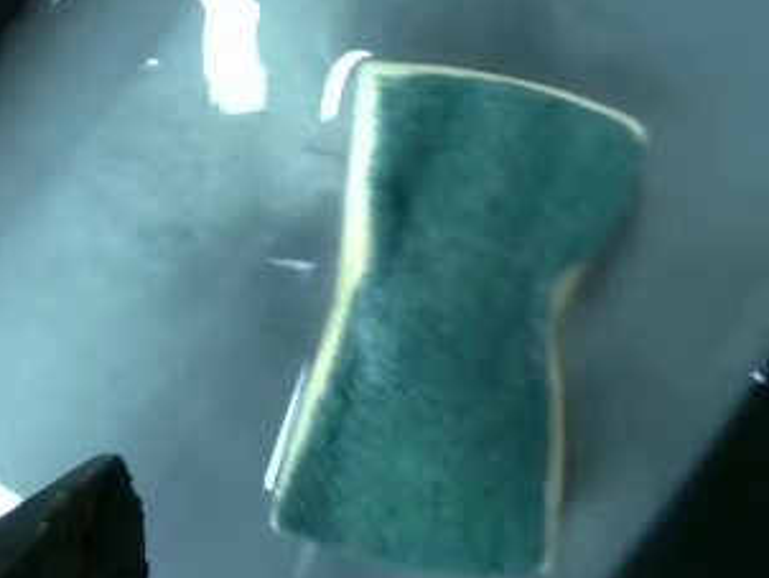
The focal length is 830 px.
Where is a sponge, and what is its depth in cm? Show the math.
Pixel: (495, 164)
Endpoints: (410, 566), (508, 79)
Apparent size = √((508 - 410)² + (566 - 79)²) = 497 px
True size ≈ 8.7 cm
Depth = focal length × true size / apparent size = 830 × 8.7 / 497 = 14.5 cm
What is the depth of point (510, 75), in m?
0.171
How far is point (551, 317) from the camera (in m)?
0.150
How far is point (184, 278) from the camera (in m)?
0.171
